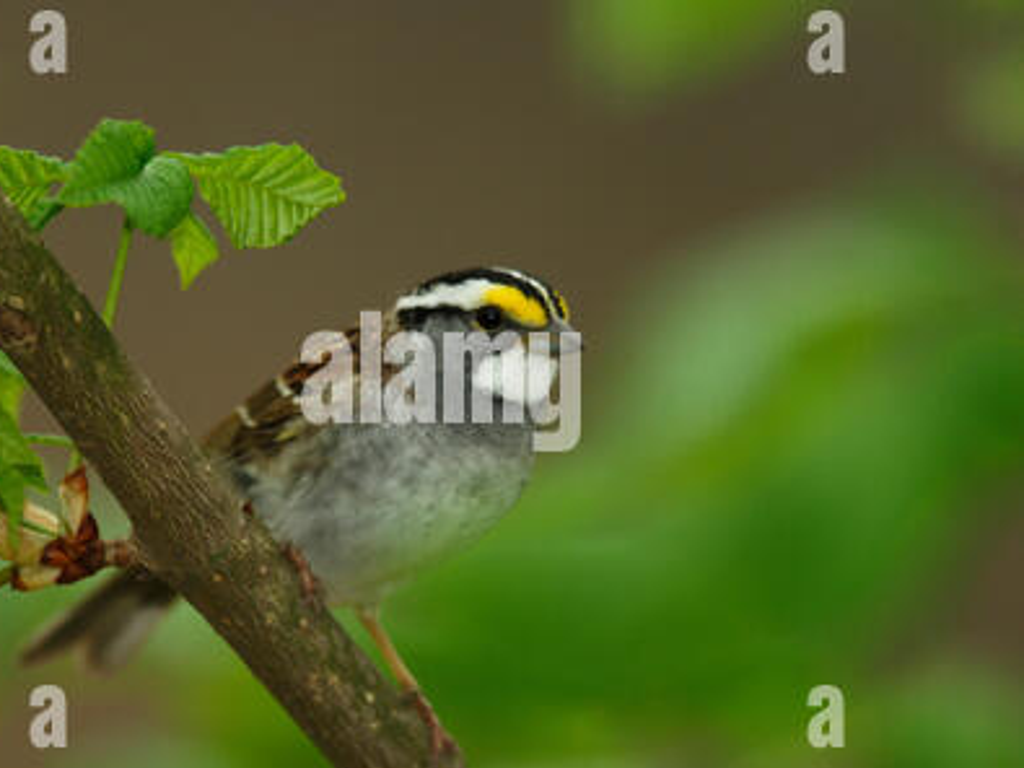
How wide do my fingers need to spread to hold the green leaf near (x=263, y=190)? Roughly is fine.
18 mm

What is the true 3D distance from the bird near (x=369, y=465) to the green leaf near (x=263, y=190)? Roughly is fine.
169 mm

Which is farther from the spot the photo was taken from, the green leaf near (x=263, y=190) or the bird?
the bird

